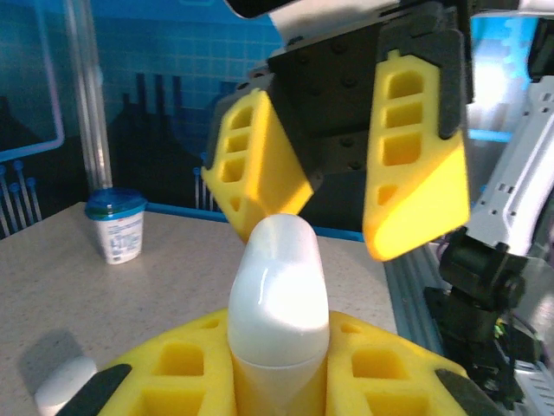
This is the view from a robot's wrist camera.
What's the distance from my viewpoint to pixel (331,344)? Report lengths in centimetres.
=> 6.9 centimeters
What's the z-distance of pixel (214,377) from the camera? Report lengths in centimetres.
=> 5.9 centimeters
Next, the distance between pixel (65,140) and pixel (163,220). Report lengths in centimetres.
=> 28.1 centimeters
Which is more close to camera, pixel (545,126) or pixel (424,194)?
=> pixel (424,194)
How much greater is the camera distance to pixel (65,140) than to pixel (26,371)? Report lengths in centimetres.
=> 37.4 centimeters
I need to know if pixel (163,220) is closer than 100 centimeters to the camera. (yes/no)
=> yes
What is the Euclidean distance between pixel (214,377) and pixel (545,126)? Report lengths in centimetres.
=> 43.6 centimeters
